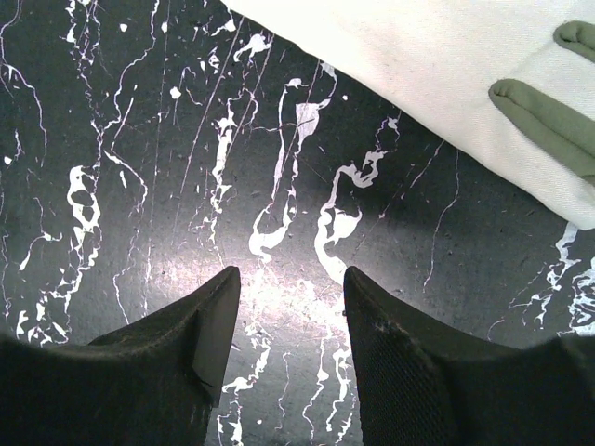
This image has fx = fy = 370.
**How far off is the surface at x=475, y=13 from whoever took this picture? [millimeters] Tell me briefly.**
165 mm from the camera.

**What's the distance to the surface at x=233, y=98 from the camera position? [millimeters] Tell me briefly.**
Maybe 205 mm.

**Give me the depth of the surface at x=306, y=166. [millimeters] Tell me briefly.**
Its depth is about 204 mm.

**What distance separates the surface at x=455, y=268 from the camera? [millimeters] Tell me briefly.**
Looks like 198 mm.

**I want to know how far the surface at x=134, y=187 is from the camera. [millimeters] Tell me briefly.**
Estimated at 230 mm.

